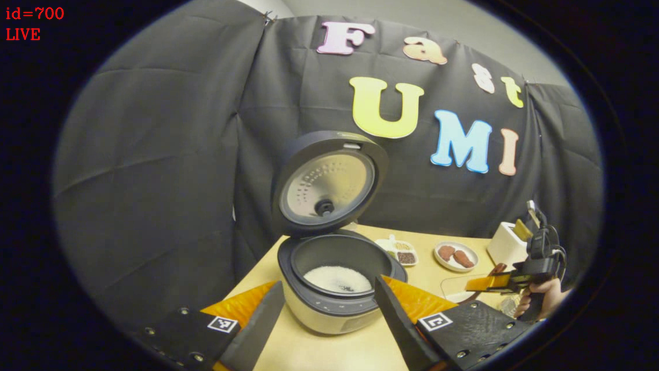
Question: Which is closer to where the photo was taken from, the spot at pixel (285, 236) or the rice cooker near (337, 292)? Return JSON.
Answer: {"result": "rice cooker near (337, 292)"}

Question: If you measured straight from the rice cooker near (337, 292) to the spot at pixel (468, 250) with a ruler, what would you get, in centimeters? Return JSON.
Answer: {"result_cm": 72.4}

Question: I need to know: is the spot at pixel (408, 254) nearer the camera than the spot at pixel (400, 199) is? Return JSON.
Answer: {"result": true}

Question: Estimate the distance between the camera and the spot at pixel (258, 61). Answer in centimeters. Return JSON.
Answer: {"result_cm": 71.3}

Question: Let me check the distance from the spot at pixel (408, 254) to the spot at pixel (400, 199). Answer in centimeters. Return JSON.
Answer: {"result_cm": 32.4}

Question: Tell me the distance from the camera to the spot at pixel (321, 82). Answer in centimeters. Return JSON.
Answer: {"result_cm": 75.5}

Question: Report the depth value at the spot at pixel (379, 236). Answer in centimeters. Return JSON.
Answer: {"result_cm": 78.8}

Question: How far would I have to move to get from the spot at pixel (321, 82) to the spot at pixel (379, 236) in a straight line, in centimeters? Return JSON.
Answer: {"result_cm": 85.6}

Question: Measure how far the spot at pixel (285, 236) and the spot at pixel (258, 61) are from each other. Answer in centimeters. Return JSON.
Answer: {"result_cm": 100.3}

